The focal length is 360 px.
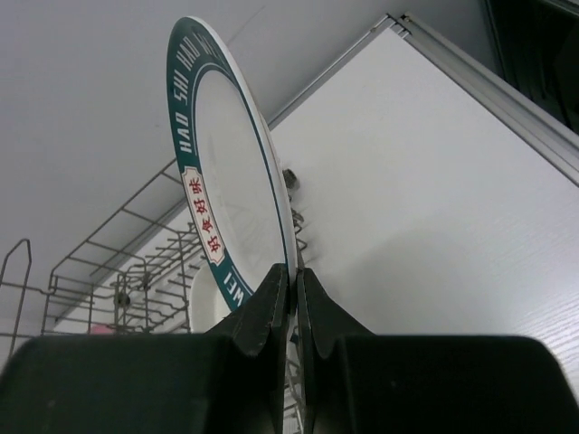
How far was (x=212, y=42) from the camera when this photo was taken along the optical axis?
0.151 metres

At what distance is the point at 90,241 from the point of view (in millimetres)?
775

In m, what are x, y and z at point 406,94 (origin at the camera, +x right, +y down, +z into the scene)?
(0.168, -0.193, 0.538)

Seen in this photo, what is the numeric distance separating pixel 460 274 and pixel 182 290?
47.7 cm

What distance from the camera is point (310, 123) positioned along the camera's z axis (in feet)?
2.102

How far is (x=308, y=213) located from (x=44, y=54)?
496 millimetres

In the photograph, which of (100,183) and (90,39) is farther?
(100,183)

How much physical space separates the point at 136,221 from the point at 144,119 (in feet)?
0.894

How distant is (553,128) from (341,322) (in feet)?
1.522

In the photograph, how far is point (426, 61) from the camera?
1.771ft

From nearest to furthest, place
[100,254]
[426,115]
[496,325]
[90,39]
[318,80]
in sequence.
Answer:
[496,325]
[426,115]
[90,39]
[318,80]
[100,254]

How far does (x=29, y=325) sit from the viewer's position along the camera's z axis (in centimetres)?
102.7

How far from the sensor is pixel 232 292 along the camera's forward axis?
9.73 inches

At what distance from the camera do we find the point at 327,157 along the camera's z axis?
584mm

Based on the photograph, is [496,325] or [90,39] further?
[90,39]

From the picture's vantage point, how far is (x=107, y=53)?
591 millimetres

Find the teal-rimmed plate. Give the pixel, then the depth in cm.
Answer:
(227, 181), 22.9 cm

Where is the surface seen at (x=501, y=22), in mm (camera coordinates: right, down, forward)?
(422, -410, 723)
